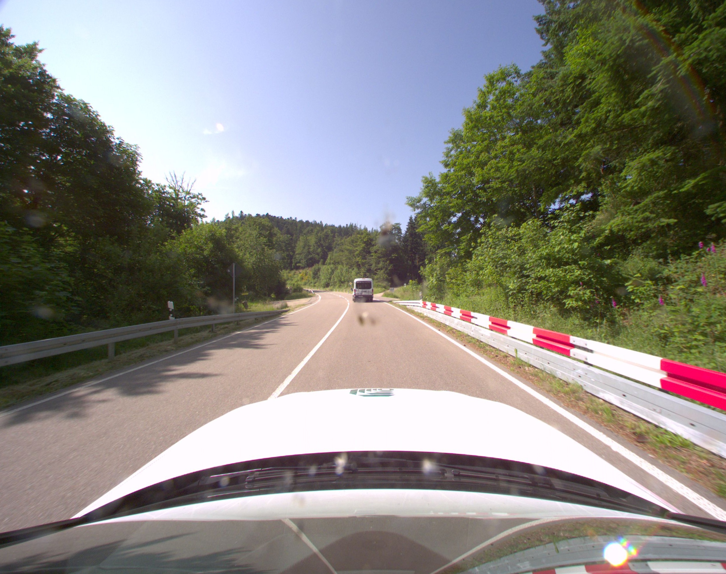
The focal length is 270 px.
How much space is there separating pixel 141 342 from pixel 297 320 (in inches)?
236

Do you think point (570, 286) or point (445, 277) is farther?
point (445, 277)

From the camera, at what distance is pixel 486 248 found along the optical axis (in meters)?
14.8

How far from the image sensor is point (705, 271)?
5520 mm

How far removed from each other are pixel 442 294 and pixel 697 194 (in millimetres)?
11940

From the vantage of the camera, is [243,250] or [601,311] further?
[243,250]

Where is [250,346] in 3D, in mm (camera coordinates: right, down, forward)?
(-3266, 1681, 7562)

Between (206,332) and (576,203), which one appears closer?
(576,203)

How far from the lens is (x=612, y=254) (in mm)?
7701

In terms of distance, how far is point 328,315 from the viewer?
50.4 ft

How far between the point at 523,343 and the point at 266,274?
51.9 meters

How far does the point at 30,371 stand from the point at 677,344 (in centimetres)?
1293

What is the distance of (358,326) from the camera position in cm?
1063

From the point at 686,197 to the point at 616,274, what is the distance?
11.5 feet

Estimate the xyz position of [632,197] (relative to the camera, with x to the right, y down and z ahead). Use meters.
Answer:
(7.96, -2.60, 8.17)

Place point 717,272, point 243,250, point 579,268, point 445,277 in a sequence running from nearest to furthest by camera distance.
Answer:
point 717,272 → point 579,268 → point 445,277 → point 243,250

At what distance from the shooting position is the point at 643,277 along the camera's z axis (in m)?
6.30

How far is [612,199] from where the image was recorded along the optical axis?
9.13 meters

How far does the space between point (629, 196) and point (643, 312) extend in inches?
211

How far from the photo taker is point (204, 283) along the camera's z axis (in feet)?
76.2

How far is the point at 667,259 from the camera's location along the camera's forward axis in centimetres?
654

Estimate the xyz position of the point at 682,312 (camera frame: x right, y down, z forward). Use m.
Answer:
(5.81, 0.50, 5.03)

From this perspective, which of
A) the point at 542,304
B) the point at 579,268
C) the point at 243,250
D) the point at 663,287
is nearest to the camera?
the point at 663,287
